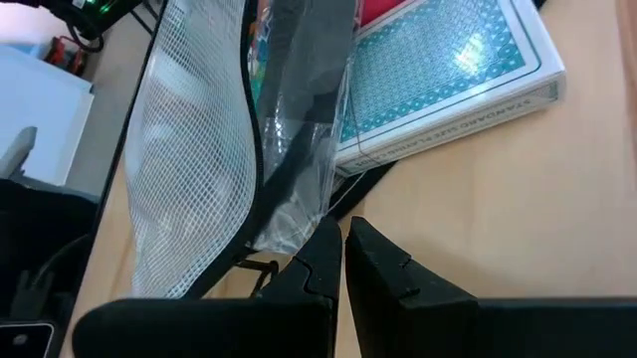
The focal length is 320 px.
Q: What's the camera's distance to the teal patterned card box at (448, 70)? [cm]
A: 13.1 centimeters
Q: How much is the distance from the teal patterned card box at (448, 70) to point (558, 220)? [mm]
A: 69 millimeters
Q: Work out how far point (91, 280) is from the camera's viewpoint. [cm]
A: 29.7 centimeters
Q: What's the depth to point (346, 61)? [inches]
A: 5.8 inches
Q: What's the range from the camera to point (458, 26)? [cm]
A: 13.4 centimeters
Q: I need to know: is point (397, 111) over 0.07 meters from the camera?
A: yep
